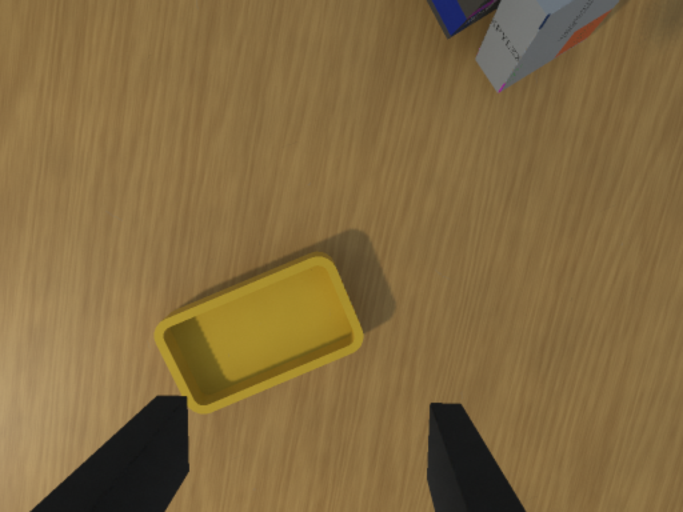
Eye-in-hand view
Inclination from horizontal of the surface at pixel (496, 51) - 90 degrees
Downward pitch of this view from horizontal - 81 degrees
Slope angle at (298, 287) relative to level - 0 degrees
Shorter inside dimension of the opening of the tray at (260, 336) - 51mm
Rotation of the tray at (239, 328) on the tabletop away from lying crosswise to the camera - 23 degrees
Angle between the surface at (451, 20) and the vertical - 0 degrees
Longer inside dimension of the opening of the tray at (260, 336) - 100mm
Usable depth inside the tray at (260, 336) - 15mm
